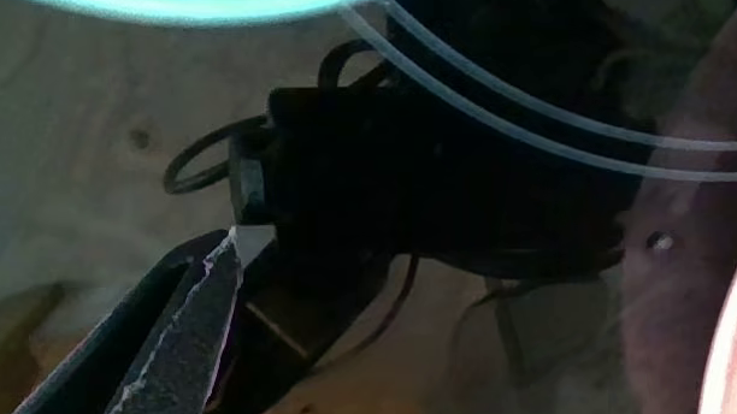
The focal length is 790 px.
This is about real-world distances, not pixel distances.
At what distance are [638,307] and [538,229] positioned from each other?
0.028 m

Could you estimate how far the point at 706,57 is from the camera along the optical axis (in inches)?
5.39

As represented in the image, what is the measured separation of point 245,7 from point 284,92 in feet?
0.190

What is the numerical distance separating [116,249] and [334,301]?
4.2 cm

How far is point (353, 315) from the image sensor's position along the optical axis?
0.515 ft

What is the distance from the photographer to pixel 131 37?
140 millimetres

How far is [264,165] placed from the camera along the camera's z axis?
147 mm

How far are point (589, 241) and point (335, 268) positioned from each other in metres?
0.050

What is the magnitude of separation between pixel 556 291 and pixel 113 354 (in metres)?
0.091

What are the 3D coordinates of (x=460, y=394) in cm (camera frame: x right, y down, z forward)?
(2.0, 4.0, 16.3)

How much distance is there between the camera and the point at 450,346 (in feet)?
0.522

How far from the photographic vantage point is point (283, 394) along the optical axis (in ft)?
0.538

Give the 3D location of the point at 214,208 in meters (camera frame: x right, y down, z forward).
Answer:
(-0.028, 0.001, 0.150)

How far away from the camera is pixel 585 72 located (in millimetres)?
139

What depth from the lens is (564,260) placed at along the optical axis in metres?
0.152

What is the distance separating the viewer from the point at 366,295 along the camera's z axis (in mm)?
156

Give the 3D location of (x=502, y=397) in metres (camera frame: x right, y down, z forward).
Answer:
(0.029, 0.041, 0.164)

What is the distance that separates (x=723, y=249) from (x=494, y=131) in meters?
0.053
